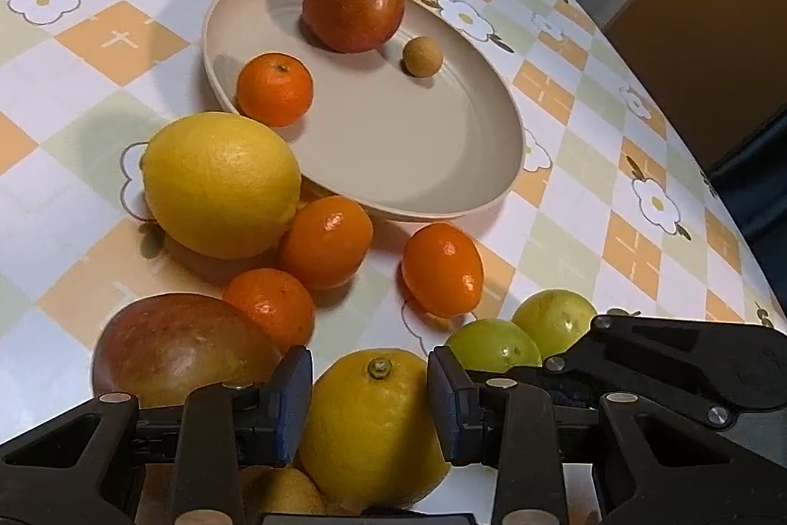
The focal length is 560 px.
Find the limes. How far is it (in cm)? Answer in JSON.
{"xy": [494, 346], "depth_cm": 21.1}
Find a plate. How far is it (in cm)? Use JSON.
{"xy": [453, 144], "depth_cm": 32.9}
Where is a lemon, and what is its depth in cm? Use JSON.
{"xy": [375, 434], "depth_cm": 14.7}
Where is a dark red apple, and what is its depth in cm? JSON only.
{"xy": [354, 1], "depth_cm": 29.9}
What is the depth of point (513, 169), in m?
0.306
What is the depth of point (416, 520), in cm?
6.3
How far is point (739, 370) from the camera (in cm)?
15.7
